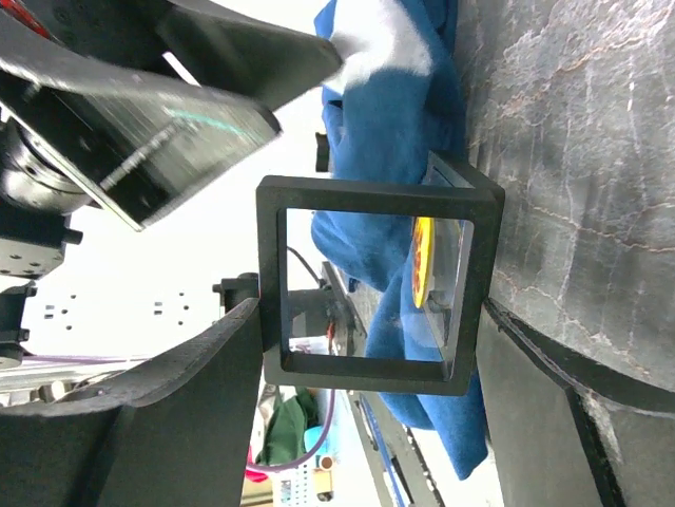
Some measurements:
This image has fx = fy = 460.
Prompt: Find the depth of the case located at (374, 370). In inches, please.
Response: 6.0

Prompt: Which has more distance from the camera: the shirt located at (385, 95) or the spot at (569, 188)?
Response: shirt located at (385, 95)

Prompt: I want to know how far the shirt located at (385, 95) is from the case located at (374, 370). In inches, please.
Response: 5.1

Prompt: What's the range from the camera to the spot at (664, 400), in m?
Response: 0.064

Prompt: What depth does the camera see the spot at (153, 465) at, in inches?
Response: 2.8

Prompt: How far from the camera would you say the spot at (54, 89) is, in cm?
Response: 18.0

